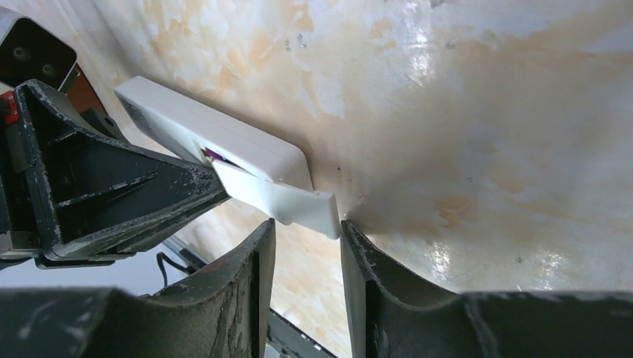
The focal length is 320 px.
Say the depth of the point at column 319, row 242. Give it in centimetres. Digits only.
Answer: 17.8
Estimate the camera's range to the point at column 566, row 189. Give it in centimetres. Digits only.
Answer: 7.6
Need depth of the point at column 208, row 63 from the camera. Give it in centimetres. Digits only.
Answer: 15.0
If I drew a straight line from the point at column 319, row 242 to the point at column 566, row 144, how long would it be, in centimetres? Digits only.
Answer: 12.7
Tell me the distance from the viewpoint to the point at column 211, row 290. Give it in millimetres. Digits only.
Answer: 71
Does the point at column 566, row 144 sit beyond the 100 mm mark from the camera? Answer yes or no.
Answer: No
